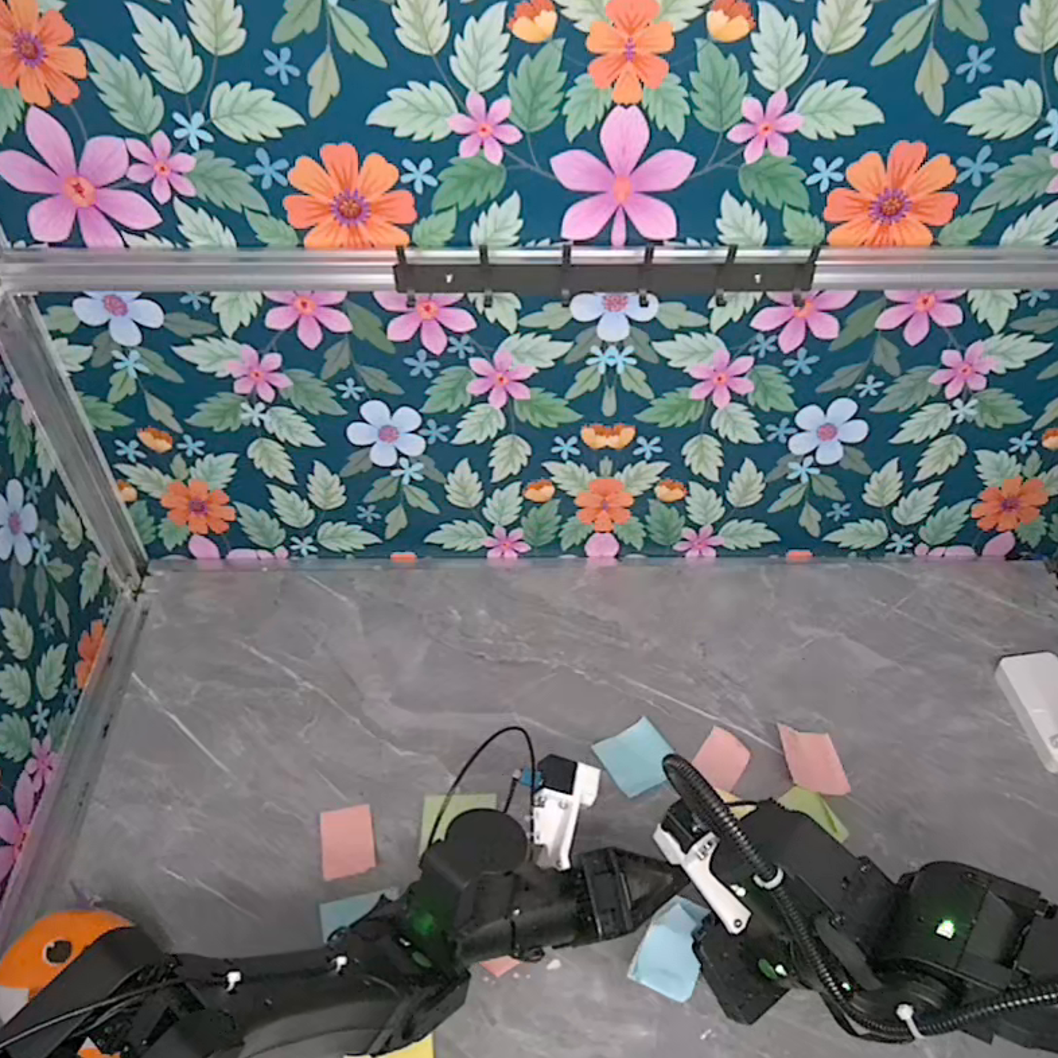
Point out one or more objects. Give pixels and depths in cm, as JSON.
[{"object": "white phone stand", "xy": [1057, 706], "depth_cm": 106.2}, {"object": "black hook rail", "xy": [485, 279], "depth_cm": 93.5}]
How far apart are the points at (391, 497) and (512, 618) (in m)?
0.206
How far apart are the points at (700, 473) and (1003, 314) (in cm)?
35.2
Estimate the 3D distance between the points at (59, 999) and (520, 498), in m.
0.829
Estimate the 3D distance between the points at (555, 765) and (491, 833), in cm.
12.4
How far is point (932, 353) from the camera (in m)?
1.041
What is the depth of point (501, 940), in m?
0.713
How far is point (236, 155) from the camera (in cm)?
87.6
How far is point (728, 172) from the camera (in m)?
0.891
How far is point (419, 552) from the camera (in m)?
1.240
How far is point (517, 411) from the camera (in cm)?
109.9
